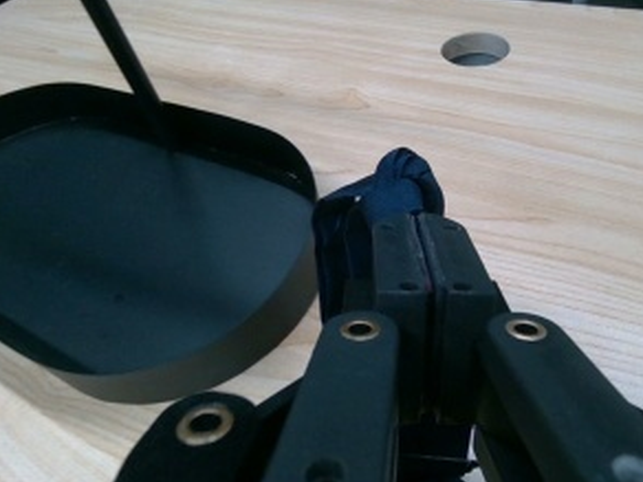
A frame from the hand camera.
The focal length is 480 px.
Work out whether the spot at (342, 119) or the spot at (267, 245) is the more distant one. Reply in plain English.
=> My answer is the spot at (342, 119).
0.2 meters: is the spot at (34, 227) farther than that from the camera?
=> Yes
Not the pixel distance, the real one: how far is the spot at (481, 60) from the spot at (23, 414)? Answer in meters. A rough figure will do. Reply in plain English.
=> Straight line: 0.35 meters.
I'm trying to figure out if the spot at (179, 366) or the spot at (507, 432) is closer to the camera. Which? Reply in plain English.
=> The closer one is the spot at (507, 432).
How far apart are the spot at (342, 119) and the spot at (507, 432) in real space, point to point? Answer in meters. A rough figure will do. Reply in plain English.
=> Roughly 0.27 meters in a straight line.
